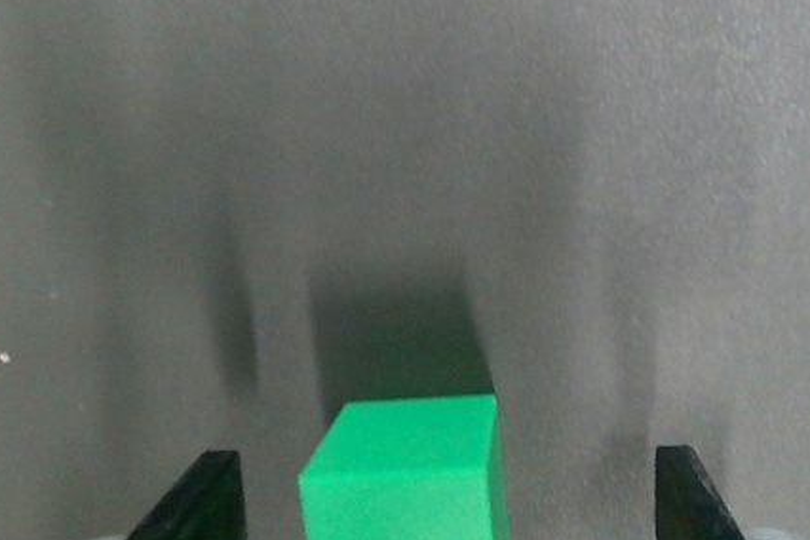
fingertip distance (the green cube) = 3.1 cm
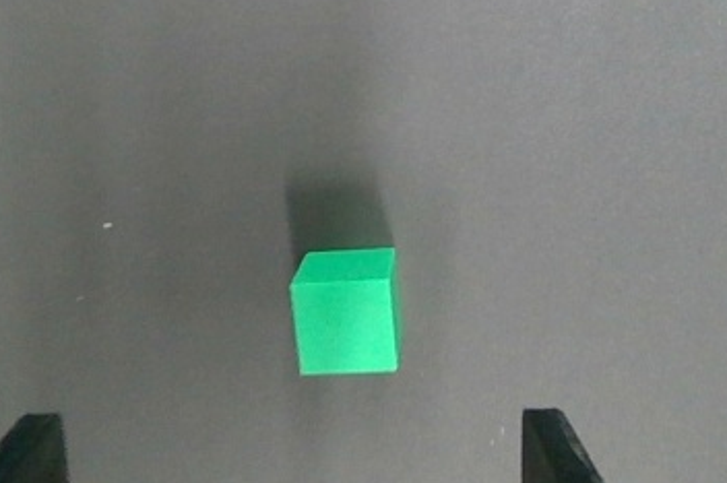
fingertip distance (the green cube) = 11.6 cm
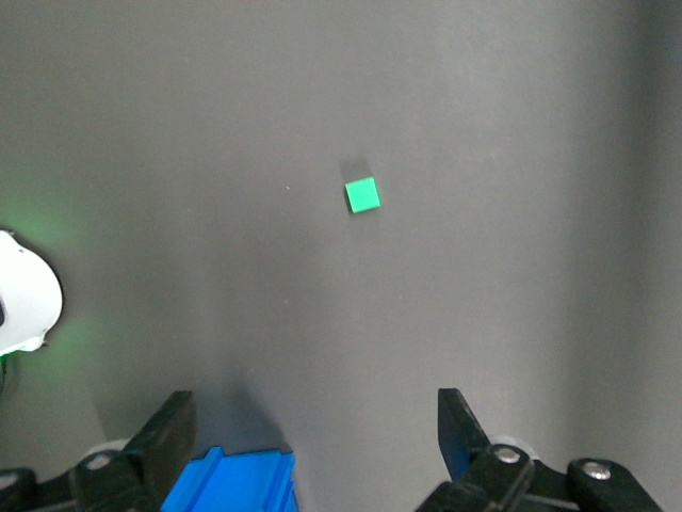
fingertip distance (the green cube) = 38.2 cm
